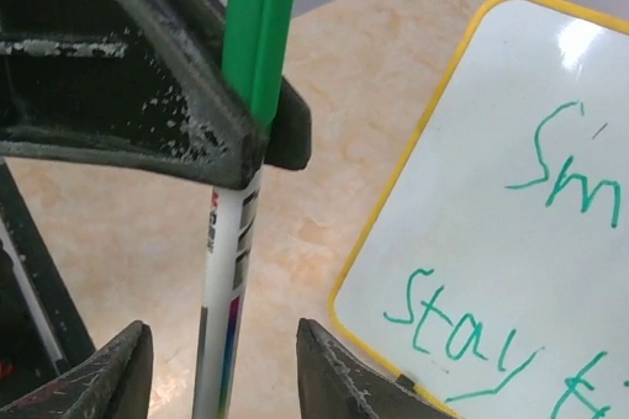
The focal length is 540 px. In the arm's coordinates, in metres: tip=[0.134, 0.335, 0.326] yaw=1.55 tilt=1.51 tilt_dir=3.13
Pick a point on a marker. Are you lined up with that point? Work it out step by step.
Marker: at (255, 81)
Spot straight below the gripper: (225, 330)
Error right in the image: about 0.014 m
Error up in the image: about 0.010 m
Image right, in the arm's axes = (cos(yaw), sin(yaw)) = (cos(1.55), sin(1.55)) = (0.021, 1.000)
Image up, in the arm's axes = (-sin(yaw), cos(yaw)) = (-1.000, 0.021)
Move = error right * image right + error up * image up = 0.014 * (0.021, 1.000) + 0.010 * (-1.000, 0.021) = (-0.010, 0.014) m
Target = tip + move = (0.134, 0.335) + (-0.010, 0.014) = (0.124, 0.349) m
Distance to move = sqrt((-0.010)^2 + 0.014^2) = 0.017 m
Lined up (within 0.02 m)? 0.017 < 0.02, so yes
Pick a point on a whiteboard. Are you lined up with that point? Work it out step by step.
Whiteboard: at (549, 284)
Spot straight below the gripper: (225, 330)
Error right in the image: about 0.191 m
Error up in the image: about 0.121 m
Image right, in the arm's axes = (cos(yaw), sin(yaw)) = (cos(1.55), sin(1.55)) = (0.021, 1.000)
Image up, in the arm's axes = (-sin(yaw), cos(yaw)) = (-1.000, 0.021)
Move = error right * image right + error up * image up = 0.191 * (0.021, 1.000) + 0.121 * (-1.000, 0.021) = (-0.117, 0.194) m
Target = tip + move = (0.134, 0.335) + (-0.117, 0.194) = (0.017, 0.529) m
Distance to move = sqrt((-0.117)^2 + 0.194^2) = 0.227 m
Lined up (within 0.02 m)? 0.227 >= 0.02, so no
